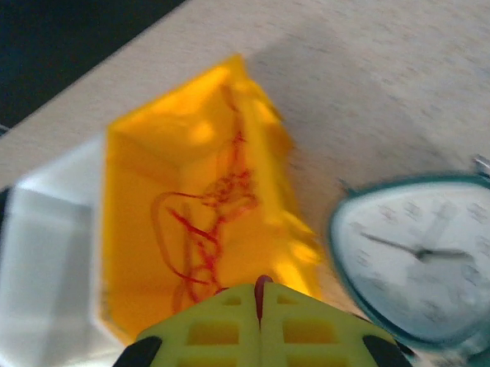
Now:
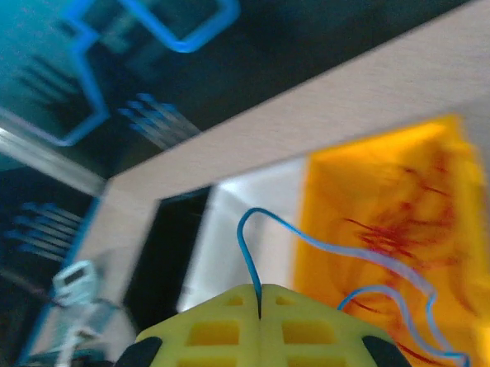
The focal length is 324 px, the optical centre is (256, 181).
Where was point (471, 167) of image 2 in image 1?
[257, 105]
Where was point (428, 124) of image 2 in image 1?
[216, 69]
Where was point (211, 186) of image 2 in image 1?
[8, 189]
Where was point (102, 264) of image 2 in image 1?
out of view
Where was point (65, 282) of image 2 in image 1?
out of view
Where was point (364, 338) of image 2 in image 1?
on the gripper
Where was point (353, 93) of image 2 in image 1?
[166, 54]
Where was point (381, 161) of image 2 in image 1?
[185, 118]
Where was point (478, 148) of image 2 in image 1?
[281, 90]
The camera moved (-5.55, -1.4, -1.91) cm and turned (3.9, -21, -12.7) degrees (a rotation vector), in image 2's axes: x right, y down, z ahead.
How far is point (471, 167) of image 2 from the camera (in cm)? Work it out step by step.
Same point in image 1: (257, 105)
Lens distortion: small
With the camera's turn undone = (257, 105) rotated by (-3.9, 21, 12.7) degrees = (396, 139)
Shift in x = 396 - 471 = -75 px
Pixels from centre = 396 - 256 = 140 px
Depth = (focal length * move right - pixels from centre * move ahead) / shift = (324 * (-5.55) - 140 * (-1.91)) / (-75) = (-1798.2 - (-267.4)) / (-75) = -1530.8 / (-75) = 20.4 cm
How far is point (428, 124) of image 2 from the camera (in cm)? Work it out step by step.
Same point in image 1: (216, 69)
Lens distortion: small
With the camera's turn undone = (216, 69) rotated by (-3.9, 21, 12.7) degrees = (359, 97)
Shift in x = 359 - 428 = -69 px
Pixels from centre = 359 - 256 = 103 px
Depth = (focal length * move right - pixels from centre * move ahead) / shift = (324 * (-5.55) - 103 * (-1.91)) / (-69) = (-1798.2 - (-196.73)) / (-69) = -1601.47 / (-69) = 23.2 cm
